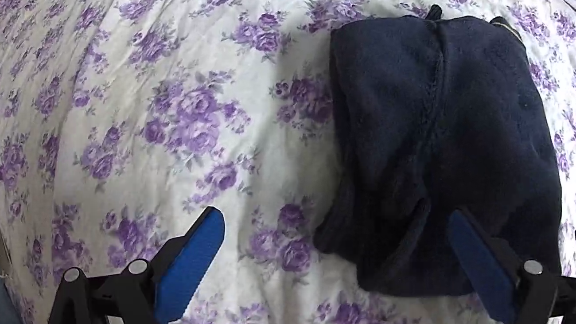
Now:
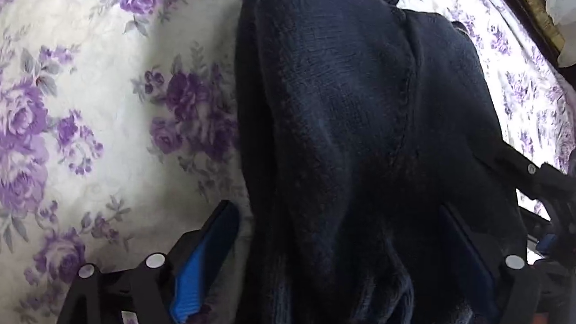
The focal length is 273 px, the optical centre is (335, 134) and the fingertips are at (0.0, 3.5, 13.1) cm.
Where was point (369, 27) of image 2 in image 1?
[409, 40]
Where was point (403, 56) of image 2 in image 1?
[433, 53]
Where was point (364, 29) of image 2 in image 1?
[405, 42]
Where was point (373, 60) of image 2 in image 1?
[409, 59]
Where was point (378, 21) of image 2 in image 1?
[415, 34]
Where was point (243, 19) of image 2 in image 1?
[331, 47]
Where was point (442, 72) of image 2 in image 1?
[473, 58]
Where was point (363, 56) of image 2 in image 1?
[402, 58]
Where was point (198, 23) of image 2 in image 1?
[305, 51]
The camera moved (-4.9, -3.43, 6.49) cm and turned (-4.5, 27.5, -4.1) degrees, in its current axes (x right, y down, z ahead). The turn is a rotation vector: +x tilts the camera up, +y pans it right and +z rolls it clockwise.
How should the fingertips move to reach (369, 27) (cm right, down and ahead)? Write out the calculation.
Match in image 1: (409, 40)
Lens distortion: small
With the camera's turn undone = (409, 40) rotated by (4.5, -27.5, 4.1) degrees = (283, 18)
Shift in x = 283 - 369 = -86 px
Pixels from centre = 283 - 335 = -52 px
Depth = (focal length × move right - pixels from centre × move ahead) / shift = (273 × (-4.9) - (-52) × 6.49) / (-86) = (-1337.7 - (-337.48)) / (-86) = -1000.22 / (-86) = 11.6 cm
Right of the camera ≈ 1.5 cm
Down from the camera ≈ -4.8 cm
Offset = (right, down, depth) - fingertips = (1.5, -4.8, 11.6) - (0.0, 3.5, 13.1) = (1.5, -8.3, -1.5) cm
Would closing now pinch that exact spot? no
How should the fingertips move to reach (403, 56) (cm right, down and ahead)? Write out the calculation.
Match in image 1: (433, 53)
Lens distortion: small
With the camera's turn undone = (433, 53) rotated by (4.5, -27.5, 4.1) degrees = (305, 36)
Shift in x = 305 - 403 = -98 px
Pixels from centre = 305 - 335 = -30 px
Depth = (focal length × move right - pixels from centre × move ahead) / shift = (273 × (-4.9) - (-30) × 6.49) / (-98) = (-1337.7 - (-194.7)) / (-98) = -1143 / (-98) = 11.7 cm
Right of the camera ≈ 3.1 cm
Down from the camera ≈ -3.5 cm
Offset = (right, down, depth) - fingertips = (3.1, -3.5, 11.7) - (0.0, 3.5, 13.1) = (3.1, -7.0, -1.4) cm
Would closing now pinch that exact spot? no
